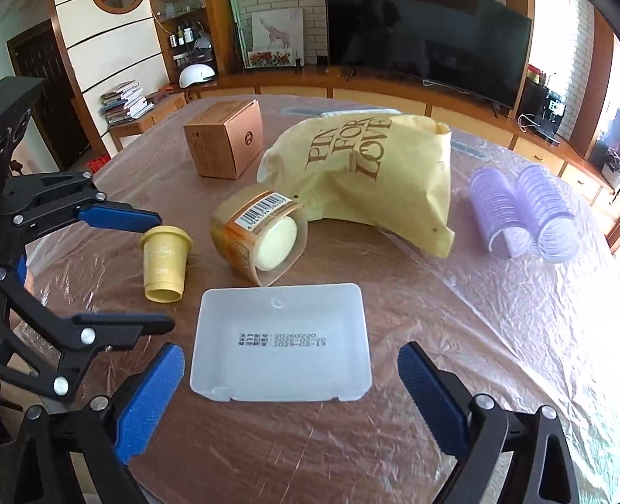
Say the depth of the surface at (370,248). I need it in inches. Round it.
7 inches.
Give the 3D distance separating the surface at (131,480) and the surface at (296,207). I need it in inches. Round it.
5 inches.
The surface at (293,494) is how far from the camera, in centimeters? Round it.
9 centimeters.
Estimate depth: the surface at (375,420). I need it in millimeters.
112 millimeters.
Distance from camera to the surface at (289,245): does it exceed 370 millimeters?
No.
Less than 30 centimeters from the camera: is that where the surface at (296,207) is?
Yes.
